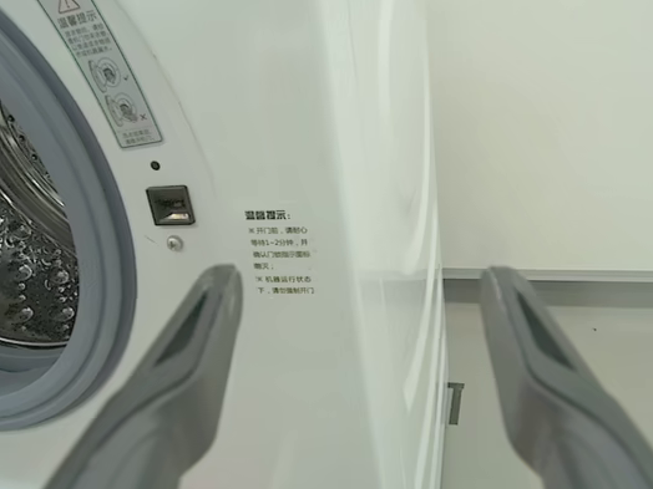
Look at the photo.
Less than 43 centimeters between the lens and the machine located at (360,276)? Reply YES or NO.
=> YES
